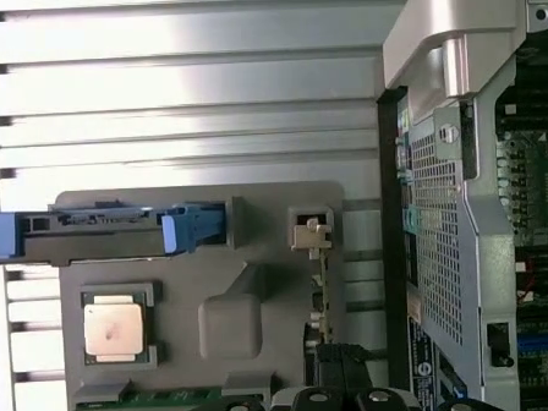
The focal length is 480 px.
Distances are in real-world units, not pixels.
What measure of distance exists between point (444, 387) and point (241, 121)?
0.253 meters

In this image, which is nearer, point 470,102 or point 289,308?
point 470,102

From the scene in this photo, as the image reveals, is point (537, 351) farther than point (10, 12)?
No

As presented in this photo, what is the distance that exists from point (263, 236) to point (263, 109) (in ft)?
0.324

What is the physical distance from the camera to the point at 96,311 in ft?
1.192

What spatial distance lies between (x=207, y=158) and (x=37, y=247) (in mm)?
174

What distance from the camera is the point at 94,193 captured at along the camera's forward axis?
15.09 inches

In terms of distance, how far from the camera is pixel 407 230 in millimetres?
339

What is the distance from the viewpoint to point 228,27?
1.241 feet

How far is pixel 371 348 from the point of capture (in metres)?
0.374

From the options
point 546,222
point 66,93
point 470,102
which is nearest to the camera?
point 470,102

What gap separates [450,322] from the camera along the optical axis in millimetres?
248

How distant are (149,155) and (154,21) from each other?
0.342 feet

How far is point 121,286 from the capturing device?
36.5cm

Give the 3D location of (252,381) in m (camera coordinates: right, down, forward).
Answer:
(-0.016, 0.132, 0.363)

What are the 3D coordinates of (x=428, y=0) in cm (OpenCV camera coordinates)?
(6.9, -9.1, 20.9)

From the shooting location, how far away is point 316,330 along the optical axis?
12.03 inches

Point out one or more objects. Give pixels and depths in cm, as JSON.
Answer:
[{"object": "gpu", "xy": [322, 290], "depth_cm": 30.7}]
